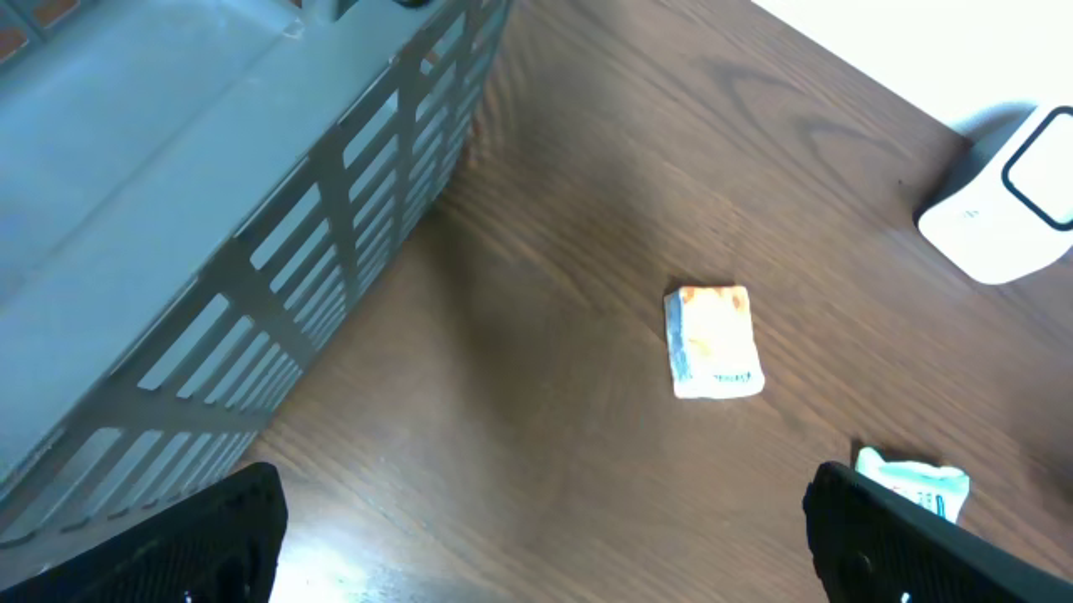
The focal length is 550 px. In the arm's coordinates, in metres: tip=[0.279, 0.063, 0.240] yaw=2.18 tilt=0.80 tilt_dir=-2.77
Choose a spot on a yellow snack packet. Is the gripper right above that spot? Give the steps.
Yellow snack packet: pixel (716, 374)
Spot straight below the gripper: (439, 484)
Gap right in the image: about 0.175 m
Gap up in the image: about 0.071 m
Image right, in the arm's axes = (cos(yaw), sin(yaw)) = (cos(2.18), sin(2.18)) = (-0.572, 0.820)
Image up, in the arm's axes = (-sin(yaw), cos(yaw)) = (-0.820, -0.572)
Move = gap right * image right + gap up * image up = 0.175 * (-0.572, 0.820) + 0.071 * (-0.820, -0.572) = (-0.158, 0.103) m
Goal = tip + move = (0.279, 0.063) + (-0.158, 0.103) = (0.121, 0.166) m
Length of the move = sqrt((-0.158)^2 + 0.103^2) = 0.189 m
Lined up (within 0.02 m)? 0.189 >= 0.02, so no
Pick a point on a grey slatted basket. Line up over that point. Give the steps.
Grey slatted basket: pixel (139, 432)
Spot straight below the gripper: (439, 484)
Gap right in the image: about -0.094 m
Gap up in the image: about 0.013 m
Image right, in the arm's axes = (cos(yaw), sin(yaw)) = (cos(2.18), sin(2.18)) = (-0.572, 0.820)
Image up, in the arm's axes = (-sin(yaw), cos(yaw)) = (-0.820, -0.572)
Move = gap right * image right + gap up * image up = -0.094 * (-0.572, 0.820) + 0.013 * (-0.820, -0.572) = (0.043, -0.085) m
Goal = tip + move = (0.279, 0.063) + (0.043, -0.085) = (0.322, -0.022) m
Length of the move = sqrt(0.043^2 + (-0.085)^2) = 0.095 m
Lined up already (within 0.02 m)? 0.095 >= 0.02, so no
